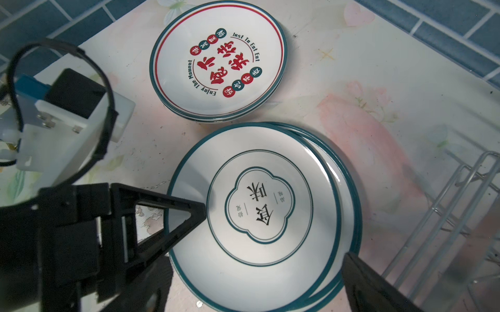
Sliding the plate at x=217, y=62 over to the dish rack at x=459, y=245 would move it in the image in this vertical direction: down.
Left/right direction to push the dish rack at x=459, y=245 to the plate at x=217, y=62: left.
